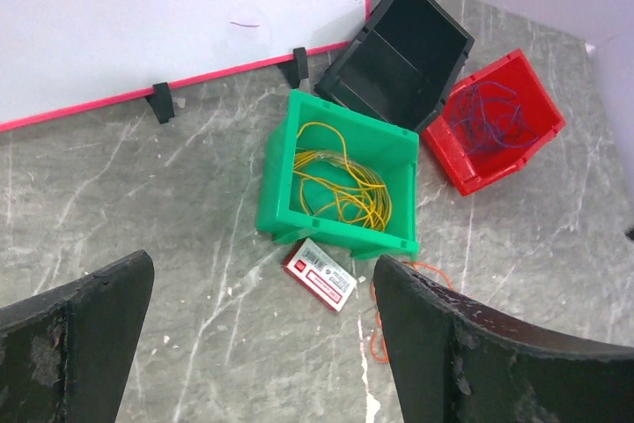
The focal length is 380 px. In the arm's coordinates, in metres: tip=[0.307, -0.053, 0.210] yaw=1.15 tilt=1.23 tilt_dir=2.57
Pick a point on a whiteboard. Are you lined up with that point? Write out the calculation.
Whiteboard: pixel (15, 63)
Spot straight below the gripper: (176, 299)
Offset right in the picture ~ -0.142 m
Offset up in the picture ~ 0.161 m
Picture right, in the arm's axes = (cos(yaw), sin(yaw)) = (cos(1.15), sin(1.15)) = (0.408, 0.913)
Picture up, in the arm's axes = (-sin(yaw), cos(yaw)) = (-0.913, 0.408)
Move = offset right * picture right + offset up * picture up = -0.142 * (0.408, 0.913) + 0.161 * (-0.913, 0.408) = (-0.205, -0.064) m
New position = tip + move = (0.307, -0.053) + (-0.205, -0.064) = (0.102, -0.117) m
Distance to move = sqrt((-0.205)**2 + (-0.064)**2) = 0.215 m
Lined up (within 0.02 m)? 0.215 >= 0.02, so no
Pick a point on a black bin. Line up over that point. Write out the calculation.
Black bin: pixel (391, 75)
Spot straight below the gripper: (176, 299)
Offset right in the picture ~ 0.247 m
Offset up in the picture ~ 0.300 m
Picture right, in the arm's axes = (cos(yaw), sin(yaw)) = (cos(1.15), sin(1.15)) = (0.408, 0.913)
Picture up, in the arm's axes = (-sin(yaw), cos(yaw)) = (-0.913, 0.408)
Move = offset right * picture right + offset up * picture up = 0.247 * (0.408, 0.913) + 0.300 * (-0.913, 0.408) = (-0.173, 0.348) m
New position = tip + move = (0.307, -0.053) + (-0.173, 0.348) = (0.134, 0.295) m
Distance to move = sqrt((-0.173)**2 + 0.348**2) = 0.389 m
Lined up to begin with (within 0.02 m)? 0.389 >= 0.02, so no
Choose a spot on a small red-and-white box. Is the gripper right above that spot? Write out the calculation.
Small red-and-white box: pixel (310, 266)
Spot straight below the gripper: (176, 299)
Offset right in the picture ~ 0.121 m
Offset up in the picture ~ 0.036 m
Picture right, in the arm's axes = (cos(yaw), sin(yaw)) = (cos(1.15), sin(1.15)) = (0.408, 0.913)
Picture up, in the arm's axes = (-sin(yaw), cos(yaw)) = (-0.913, 0.408)
Move = offset right * picture right + offset up * picture up = 0.121 * (0.408, 0.913) + 0.036 * (-0.913, 0.408) = (0.016, 0.125) m
New position = tip + move = (0.307, -0.053) + (0.016, 0.125) = (0.323, 0.072) m
Distance to move = sqrt(0.016**2 + 0.125**2) = 0.126 m
Lined up (within 0.02 m)? 0.126 >= 0.02, so no
